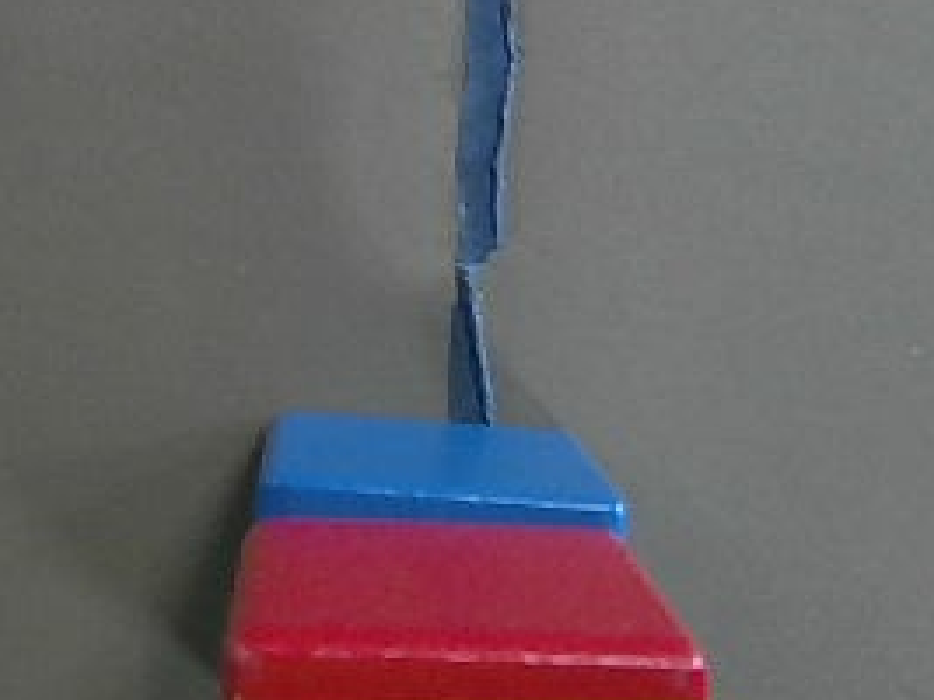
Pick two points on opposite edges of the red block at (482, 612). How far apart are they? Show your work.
Real span ≈ 4.9 cm
Endpoints: (236, 612), (669, 612)
Span in pixels = 669 - 236 = 433 px
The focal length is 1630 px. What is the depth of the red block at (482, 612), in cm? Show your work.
Depth = focal length * real span / span in pixels = 1630 * 4.9 / 433 = 18.4 cm
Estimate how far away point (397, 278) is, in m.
0.266
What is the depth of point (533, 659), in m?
0.168
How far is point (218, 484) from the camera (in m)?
0.267
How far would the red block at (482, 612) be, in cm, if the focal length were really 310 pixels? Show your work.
Depth = focal length * real span / span in pixels = 310 * 4.9 / 433 = 3.5 cm
